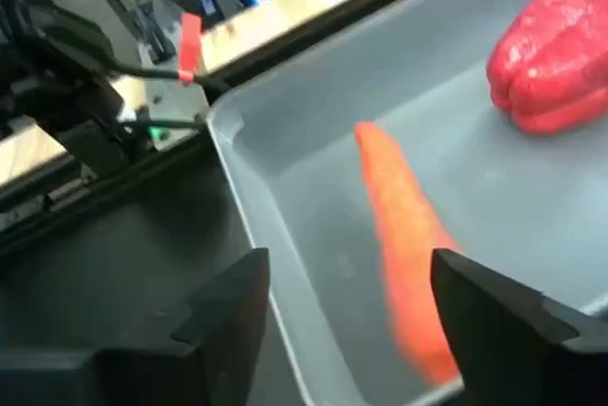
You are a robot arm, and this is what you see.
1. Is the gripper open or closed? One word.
Open
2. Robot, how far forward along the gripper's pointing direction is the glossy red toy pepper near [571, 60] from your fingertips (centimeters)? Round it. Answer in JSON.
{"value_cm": 11}
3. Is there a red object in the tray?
Yes, there is a glossy red object in the tray.
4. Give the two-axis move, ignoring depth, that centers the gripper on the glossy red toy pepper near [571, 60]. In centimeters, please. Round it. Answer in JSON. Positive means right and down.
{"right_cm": 11, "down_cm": -6}
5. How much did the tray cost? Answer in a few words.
Can't tell from the photo.
